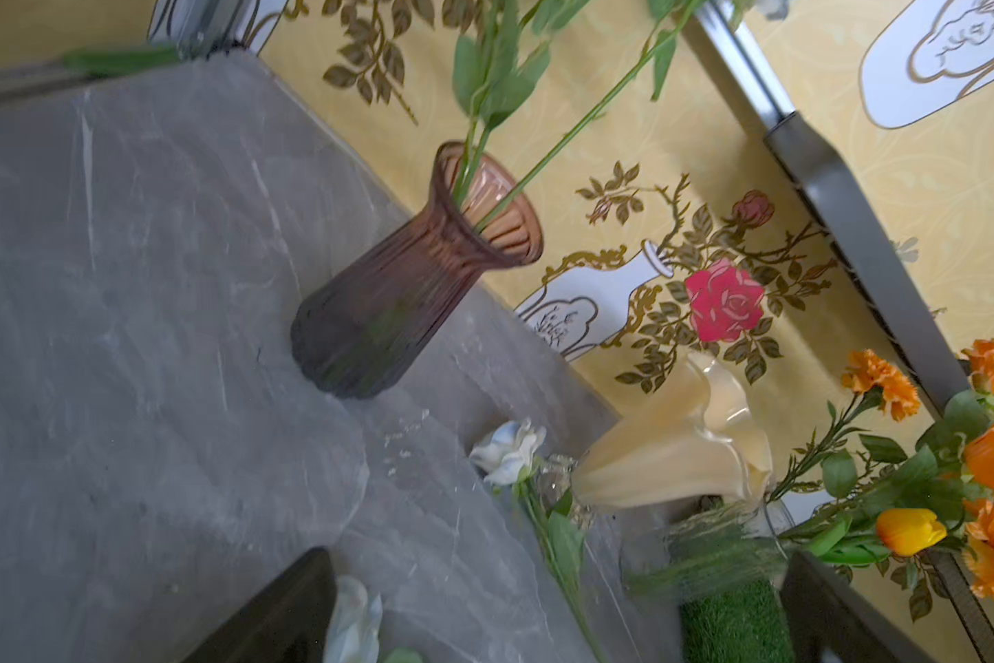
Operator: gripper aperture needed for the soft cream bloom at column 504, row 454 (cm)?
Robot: 5.3 cm
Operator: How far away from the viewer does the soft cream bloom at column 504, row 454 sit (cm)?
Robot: 45.2 cm
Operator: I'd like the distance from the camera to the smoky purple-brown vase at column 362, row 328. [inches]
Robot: 13.9 in
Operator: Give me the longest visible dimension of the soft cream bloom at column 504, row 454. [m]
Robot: 0.075 m
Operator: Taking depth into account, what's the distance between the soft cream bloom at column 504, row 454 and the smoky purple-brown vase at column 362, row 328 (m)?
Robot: 0.183 m
